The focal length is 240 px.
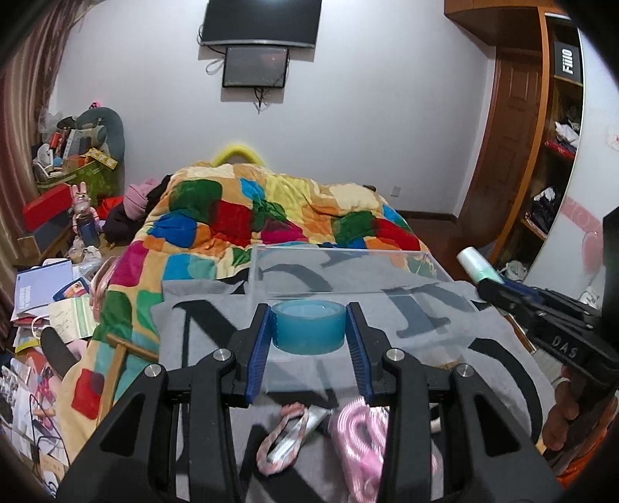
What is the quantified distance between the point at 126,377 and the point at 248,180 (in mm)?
677

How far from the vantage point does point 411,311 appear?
0.322 meters

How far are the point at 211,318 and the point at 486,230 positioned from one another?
2.364 metres

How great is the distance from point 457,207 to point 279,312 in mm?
2682

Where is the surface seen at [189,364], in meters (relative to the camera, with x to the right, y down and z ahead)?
(-0.126, 0.120, 0.206)

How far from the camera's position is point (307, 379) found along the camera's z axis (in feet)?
0.624

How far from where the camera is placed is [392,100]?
1.471m

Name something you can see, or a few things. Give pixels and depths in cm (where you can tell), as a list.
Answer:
- wardrobe [557,162]
- pink rope [364,449]
- patchwork quilt [248,216]: 69.2 cm
- tube [312,420]: 16.7 cm
- blue tape roll [308,328]: 10.3 cm
- clear plastic bin [387,260]

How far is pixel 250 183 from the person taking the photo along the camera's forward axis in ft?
2.448

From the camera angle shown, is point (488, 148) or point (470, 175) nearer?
point (488, 148)

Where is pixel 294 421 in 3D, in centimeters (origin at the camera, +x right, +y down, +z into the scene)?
(-1.3, 15.6, 17.6)

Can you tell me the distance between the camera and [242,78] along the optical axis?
1.140m

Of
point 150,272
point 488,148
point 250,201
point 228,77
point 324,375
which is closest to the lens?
point 324,375

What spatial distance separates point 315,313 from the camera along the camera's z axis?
11.0 centimetres

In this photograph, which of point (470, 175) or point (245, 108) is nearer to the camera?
point (245, 108)

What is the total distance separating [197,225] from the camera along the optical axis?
0.589 meters

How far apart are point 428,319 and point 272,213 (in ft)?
1.939

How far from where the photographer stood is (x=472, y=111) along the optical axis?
5.205 feet
